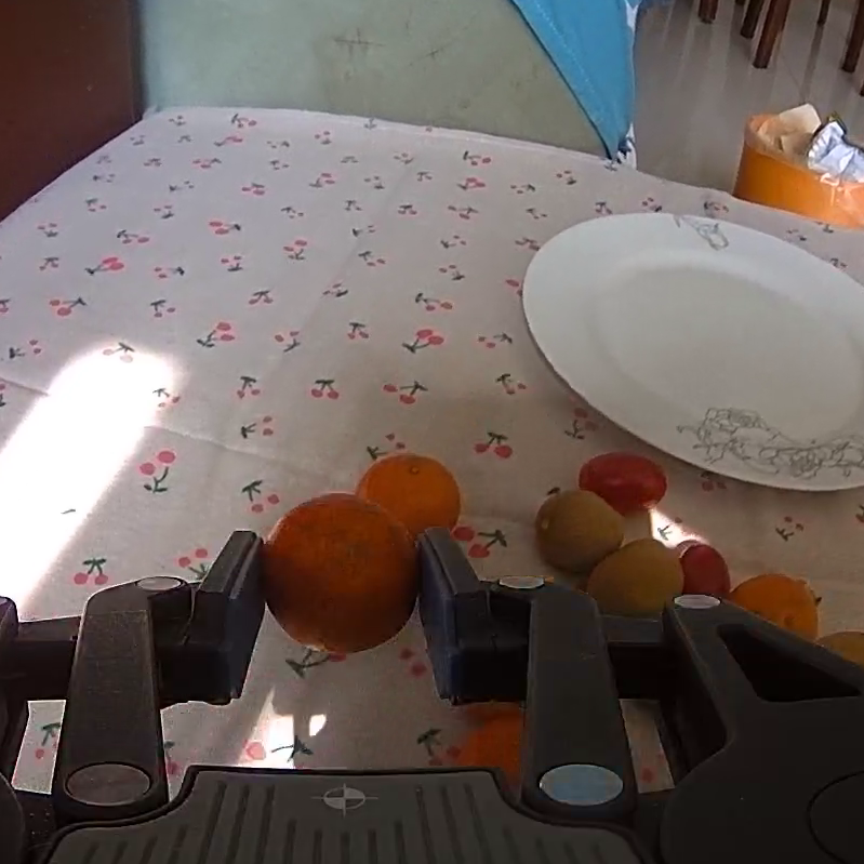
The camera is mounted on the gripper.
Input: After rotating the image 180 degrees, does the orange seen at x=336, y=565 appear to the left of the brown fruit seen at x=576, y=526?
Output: no
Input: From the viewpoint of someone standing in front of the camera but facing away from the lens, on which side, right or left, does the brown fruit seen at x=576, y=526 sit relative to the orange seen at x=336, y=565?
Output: right
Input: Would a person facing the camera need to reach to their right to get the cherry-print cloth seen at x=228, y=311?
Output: yes
